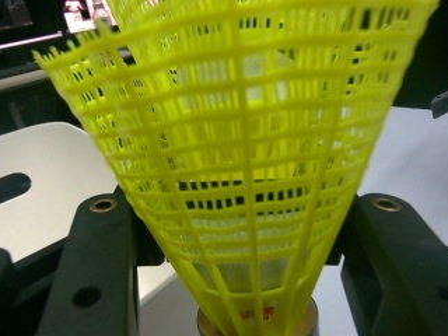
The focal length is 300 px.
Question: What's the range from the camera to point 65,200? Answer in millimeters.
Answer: Looks like 310 millimeters.

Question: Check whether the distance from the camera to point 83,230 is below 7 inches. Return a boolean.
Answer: True

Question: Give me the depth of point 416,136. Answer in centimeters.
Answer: It's 49.0 centimeters away.

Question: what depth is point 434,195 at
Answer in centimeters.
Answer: 35.6 centimeters from the camera.

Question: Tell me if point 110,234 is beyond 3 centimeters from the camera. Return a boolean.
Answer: True

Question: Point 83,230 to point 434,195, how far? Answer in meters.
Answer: The distance is about 0.395 meters.

